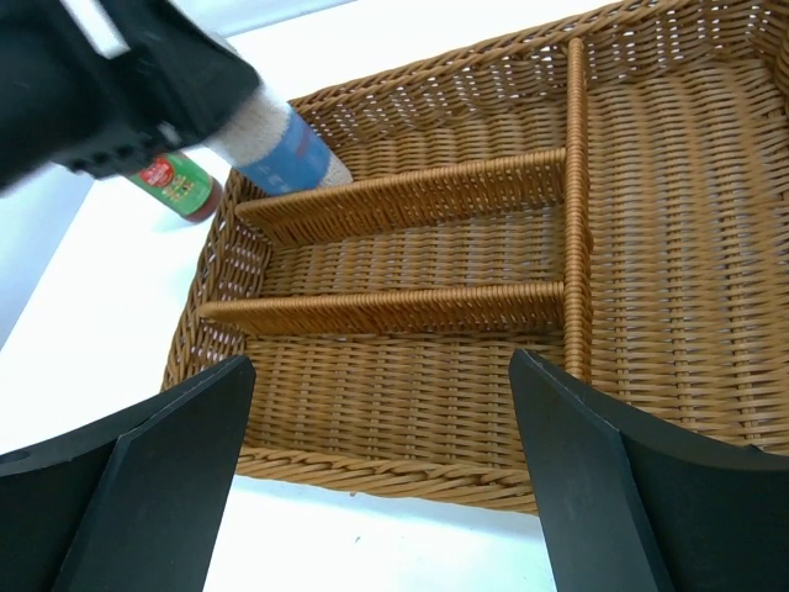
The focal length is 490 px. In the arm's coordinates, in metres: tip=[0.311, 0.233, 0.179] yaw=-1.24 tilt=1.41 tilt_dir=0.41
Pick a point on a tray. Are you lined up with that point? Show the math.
Tray: pixel (379, 299)
Where the gripper would land if lowered vertically: (510, 457)
Offset right in the image ≈ -0.050 m
Offset up in the image ≈ 0.083 m
Image right, in the arm's axes = (cos(yaw), sin(yaw)) = (cos(-1.24), sin(-1.24)) = (0.325, -0.946)
Image up, in the arm's axes = (-sin(yaw), cos(yaw)) = (0.946, 0.325)
Move = offset right × image right + offset up × image up = -0.050 × (0.325, -0.946) + 0.083 × (0.946, 0.325) = (0.062, 0.074) m
Target = tip + move = (0.311, 0.233) + (0.062, 0.074) = (0.373, 0.307) m
Distance to move = √(0.062² + 0.074²) = 0.097 m
Lined up (within 0.02 m)? 0.097 ≥ 0.02, so no
